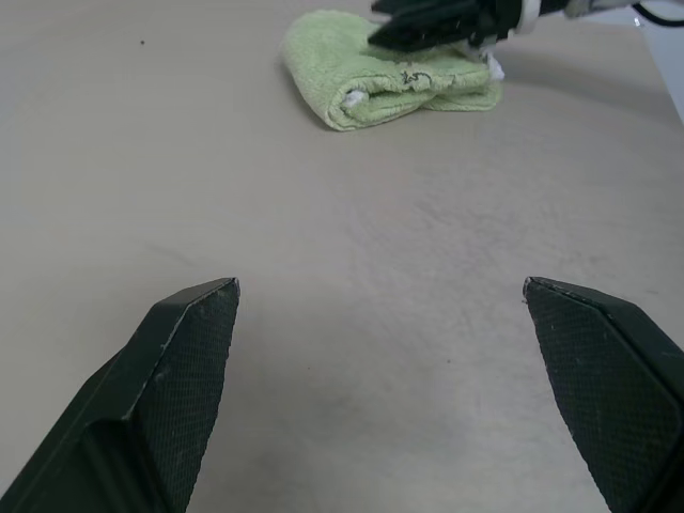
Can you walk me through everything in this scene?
A folded, fluffy light green towel lies on a plain grey-beige surface near the top of the view, with a black gripper from another arm over it. Two dark, textured gripper fingers reach in from the lower left and lower right corners. The rest of the surface is mostly bare, apart from faint marks and a few tiny dark specks.

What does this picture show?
It shows a gripper's view of a mostly bare grey-beige surface, with another black gripper at a folded light green towel.

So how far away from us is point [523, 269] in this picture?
21 cm

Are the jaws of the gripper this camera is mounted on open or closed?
The gripper is open, with a wide gap between its two jaws.

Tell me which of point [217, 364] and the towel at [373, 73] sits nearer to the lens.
point [217, 364]

